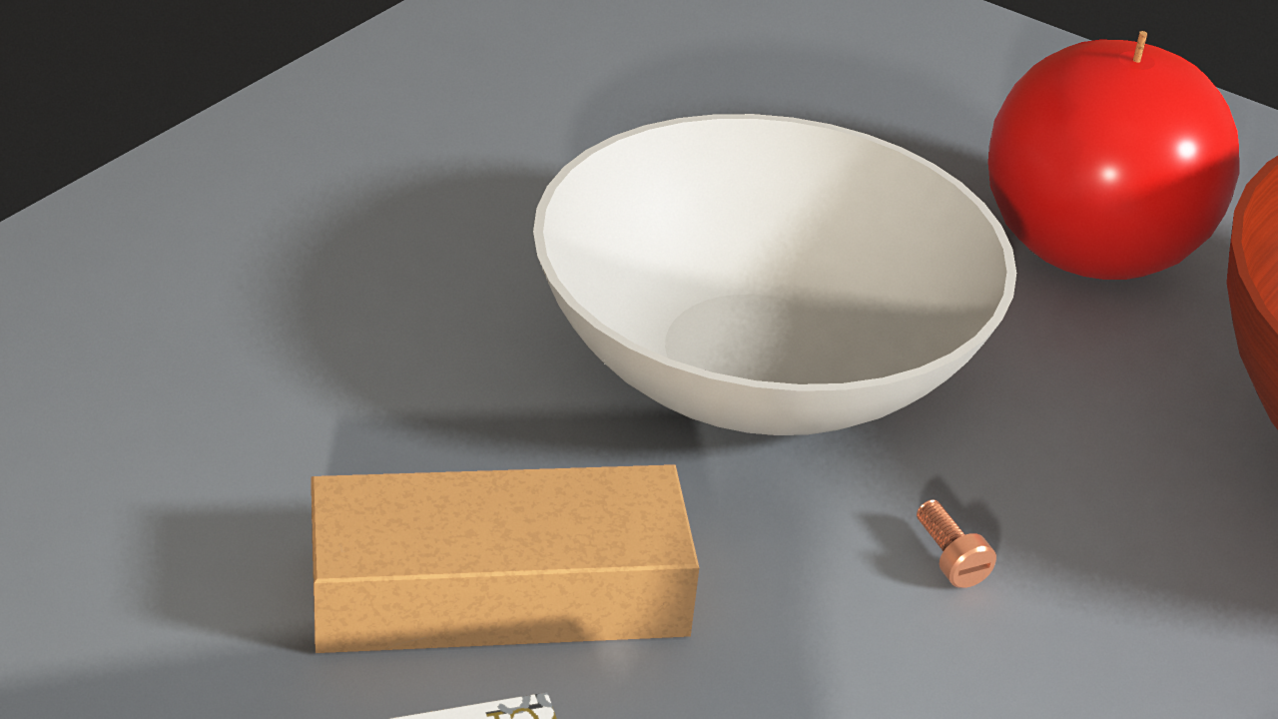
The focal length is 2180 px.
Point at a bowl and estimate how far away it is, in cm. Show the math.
Position in the image: (772, 270)
Opposite edges: (537, 253), (1012, 297)
Size in the image = sqrt((1012 - 537)^2 + (297 - 253)^2) = 477 px
True size ≈ 14.3 cm
Distance from the camera = focal length * true size / size in the image = 2180 * 14.3 / 477 = 65.4 cm
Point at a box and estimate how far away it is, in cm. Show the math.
Position in the image: (500, 557)
Opposite edges: (312, 564), (695, 552)
Size in the image = sqrt((695 - 312)^2 + (564 - 552)^2) = 383 px
True size ≈ 10.1 cm
Distance from the camera = focal length * true size / size in the image = 2180 * 10.1 / 383 = 57.5 cm
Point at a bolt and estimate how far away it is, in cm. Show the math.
Position in the image: (958, 547)
Opposite edges: (924, 504), (982, 580)
Size in the image = sqrt((982 - 924)^2 + (580 - 504)^2) = 96 px
True size ≈ 2.8 cm
Distance from the camera = focal length * true size / size in the image = 2180 * 2.8 / 96 = 63.6 cm
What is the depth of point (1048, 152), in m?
0.705
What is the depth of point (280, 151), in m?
0.772
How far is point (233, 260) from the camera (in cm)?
71.7
